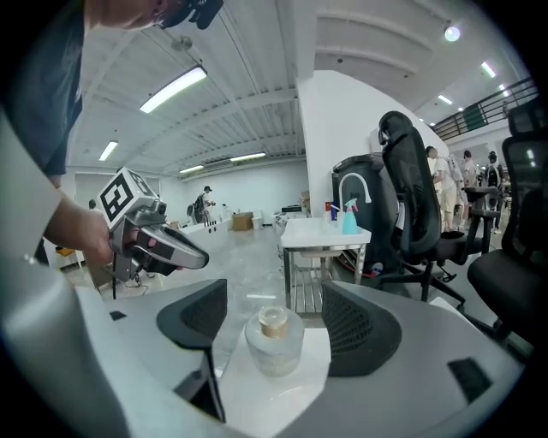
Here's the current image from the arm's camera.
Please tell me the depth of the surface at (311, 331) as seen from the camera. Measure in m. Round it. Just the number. 0.2
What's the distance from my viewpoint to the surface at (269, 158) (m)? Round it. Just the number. 4.9
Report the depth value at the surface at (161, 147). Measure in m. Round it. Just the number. 2.8
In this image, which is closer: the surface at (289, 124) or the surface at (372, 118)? surface at (372, 118)
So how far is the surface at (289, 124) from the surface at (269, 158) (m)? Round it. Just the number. 2.1
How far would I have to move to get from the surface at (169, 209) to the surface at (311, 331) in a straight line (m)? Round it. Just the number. 6.9
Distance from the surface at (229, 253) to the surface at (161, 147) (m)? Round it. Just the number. 3.7
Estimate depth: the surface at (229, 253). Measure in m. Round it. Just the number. 2.8
